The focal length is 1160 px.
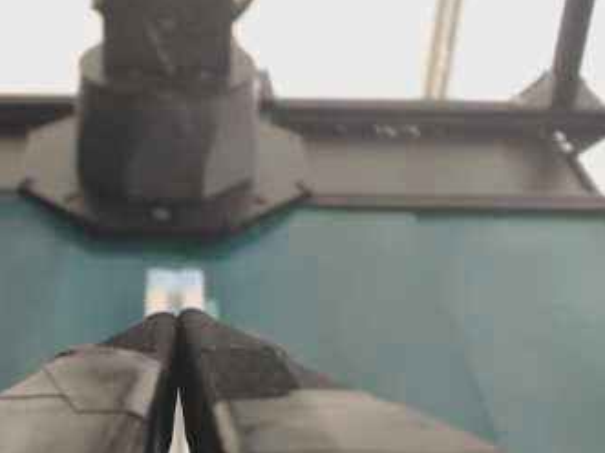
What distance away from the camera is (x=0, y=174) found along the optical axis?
0.79 m

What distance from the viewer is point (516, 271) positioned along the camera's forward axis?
0.71 m

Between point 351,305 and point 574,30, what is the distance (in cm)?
39.9

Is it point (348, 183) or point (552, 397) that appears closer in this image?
point (552, 397)

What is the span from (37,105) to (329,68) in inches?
31.24

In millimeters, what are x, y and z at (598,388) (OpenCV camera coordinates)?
(149, 82, 604)

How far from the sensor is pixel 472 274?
0.70 m

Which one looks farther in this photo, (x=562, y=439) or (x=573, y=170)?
(x=573, y=170)

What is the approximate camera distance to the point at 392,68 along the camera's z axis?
64.11 inches

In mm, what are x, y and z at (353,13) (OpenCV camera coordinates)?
(67, -285, 1587)

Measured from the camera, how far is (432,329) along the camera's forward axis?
0.64m

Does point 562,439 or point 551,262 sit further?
point 551,262

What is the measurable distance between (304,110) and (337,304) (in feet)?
0.99

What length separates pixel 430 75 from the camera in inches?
64.35

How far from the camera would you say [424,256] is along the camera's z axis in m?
0.72

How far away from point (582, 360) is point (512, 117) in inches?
13.55

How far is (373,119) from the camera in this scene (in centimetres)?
92.1

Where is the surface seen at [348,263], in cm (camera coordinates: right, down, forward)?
(2.7, 2.2, 69.5)

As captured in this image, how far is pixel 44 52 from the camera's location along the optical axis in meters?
1.50

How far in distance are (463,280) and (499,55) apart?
39.36 inches

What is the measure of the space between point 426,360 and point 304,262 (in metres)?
0.12
